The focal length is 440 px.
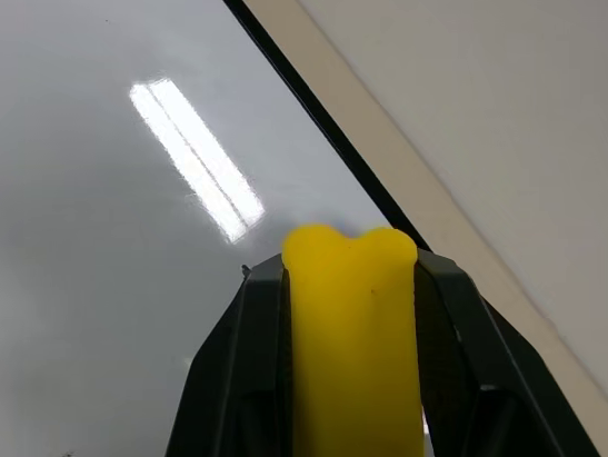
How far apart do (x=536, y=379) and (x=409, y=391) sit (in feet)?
0.078

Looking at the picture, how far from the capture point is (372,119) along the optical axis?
4.89 inches

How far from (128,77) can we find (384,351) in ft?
0.315

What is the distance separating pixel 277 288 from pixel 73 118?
0.079 m

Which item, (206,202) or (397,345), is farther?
(206,202)

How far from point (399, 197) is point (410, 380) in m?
0.054

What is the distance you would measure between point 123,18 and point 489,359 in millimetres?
122

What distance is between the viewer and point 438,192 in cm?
12.1

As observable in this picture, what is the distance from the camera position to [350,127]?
0.124 metres

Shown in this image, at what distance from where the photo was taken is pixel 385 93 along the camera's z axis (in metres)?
0.128

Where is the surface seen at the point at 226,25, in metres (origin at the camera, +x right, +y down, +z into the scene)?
(-0.021, -0.056, 0.120)

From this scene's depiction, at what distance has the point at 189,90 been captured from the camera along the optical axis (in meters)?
0.117

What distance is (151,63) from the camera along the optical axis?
0.118 metres

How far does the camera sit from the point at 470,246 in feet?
0.385

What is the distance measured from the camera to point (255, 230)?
112mm

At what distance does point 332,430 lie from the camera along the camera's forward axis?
0.256ft

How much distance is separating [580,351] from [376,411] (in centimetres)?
7.2

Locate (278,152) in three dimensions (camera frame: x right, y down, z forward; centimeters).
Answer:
(-0.7, -2.0, 11.6)

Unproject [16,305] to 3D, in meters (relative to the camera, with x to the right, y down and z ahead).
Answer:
(-0.067, 0.018, 0.101)

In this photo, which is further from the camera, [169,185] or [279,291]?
[169,185]

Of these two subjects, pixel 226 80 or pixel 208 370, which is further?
pixel 226 80
